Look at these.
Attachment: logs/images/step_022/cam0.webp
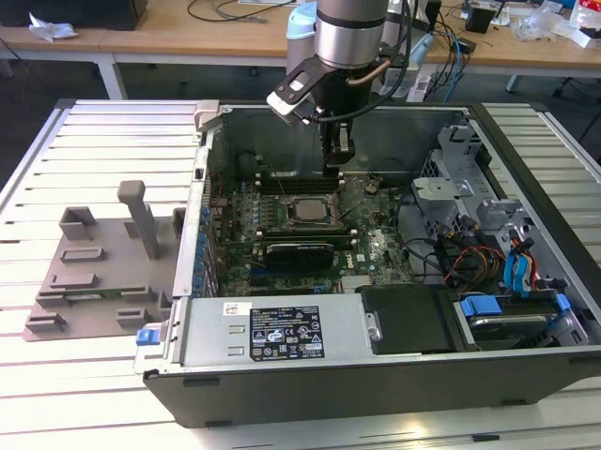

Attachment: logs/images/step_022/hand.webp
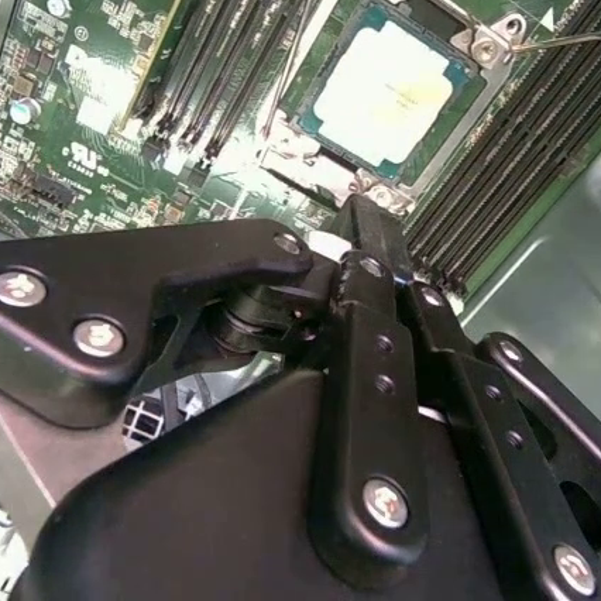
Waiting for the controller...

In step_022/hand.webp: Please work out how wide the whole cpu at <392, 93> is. 5.7 cm
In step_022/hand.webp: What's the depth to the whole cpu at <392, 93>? 21.6 cm
